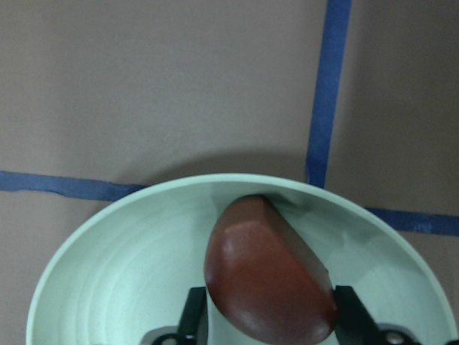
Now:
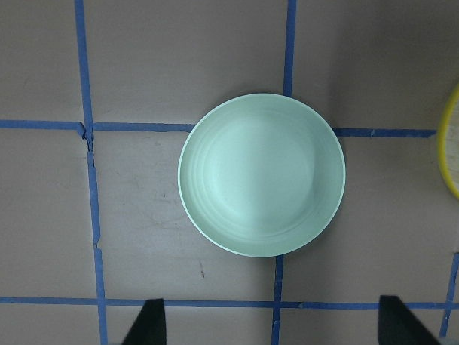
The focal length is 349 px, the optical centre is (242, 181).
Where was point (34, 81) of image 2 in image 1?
out of view
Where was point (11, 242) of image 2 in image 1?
out of view
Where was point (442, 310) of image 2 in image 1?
out of view
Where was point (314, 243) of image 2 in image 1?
out of view
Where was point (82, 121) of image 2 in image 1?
out of view
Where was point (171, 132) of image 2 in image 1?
[26, 194]
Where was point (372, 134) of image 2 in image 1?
out of view
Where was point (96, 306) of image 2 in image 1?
out of view
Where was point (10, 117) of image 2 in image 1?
out of view
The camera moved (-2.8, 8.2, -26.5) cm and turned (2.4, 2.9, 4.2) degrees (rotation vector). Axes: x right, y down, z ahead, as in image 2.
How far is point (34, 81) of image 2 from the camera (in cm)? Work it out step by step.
Match in image 1: out of view, so can't triangulate
Depth by eye ≈ 41.6 cm
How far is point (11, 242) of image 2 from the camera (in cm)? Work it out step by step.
Match in image 1: out of view, so can't triangulate
Depth by eye ≈ 46.3 cm
